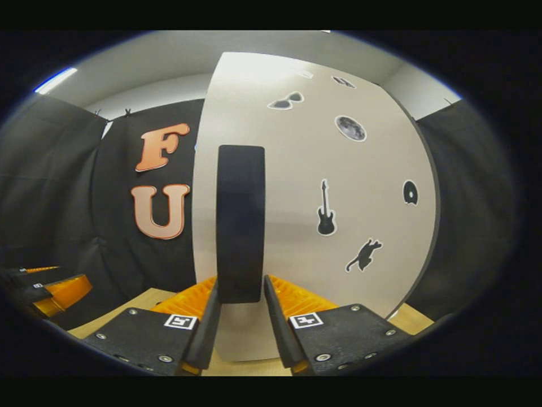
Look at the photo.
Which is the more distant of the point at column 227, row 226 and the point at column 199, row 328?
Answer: the point at column 227, row 226
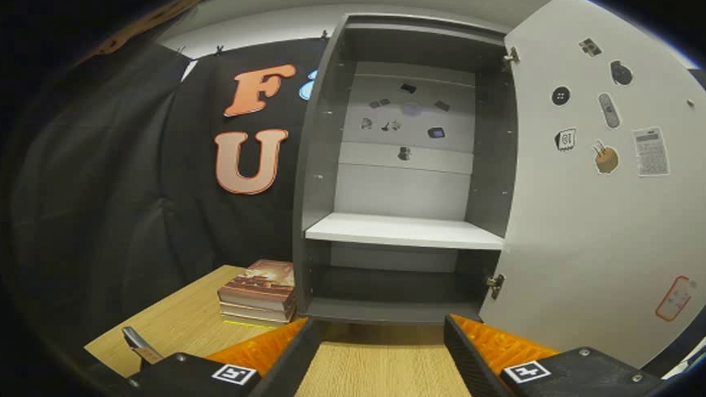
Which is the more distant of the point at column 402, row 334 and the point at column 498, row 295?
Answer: the point at column 402, row 334
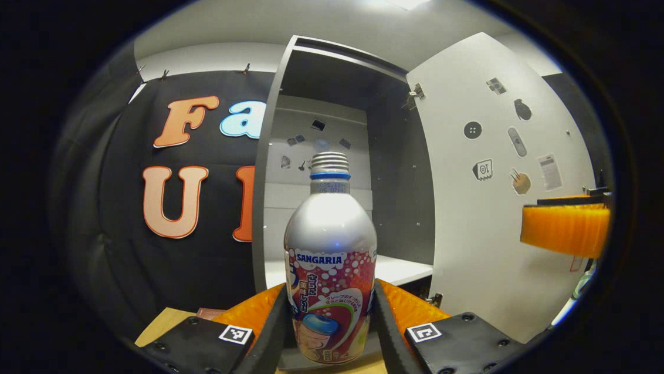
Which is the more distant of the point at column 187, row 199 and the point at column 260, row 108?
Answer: the point at column 260, row 108
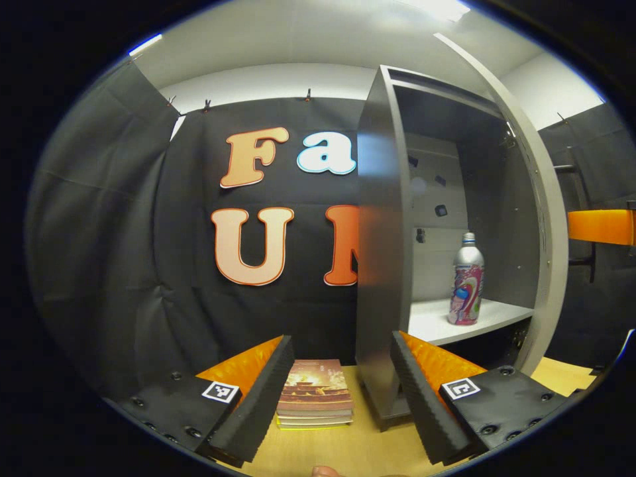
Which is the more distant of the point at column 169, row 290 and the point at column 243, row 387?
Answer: the point at column 169, row 290
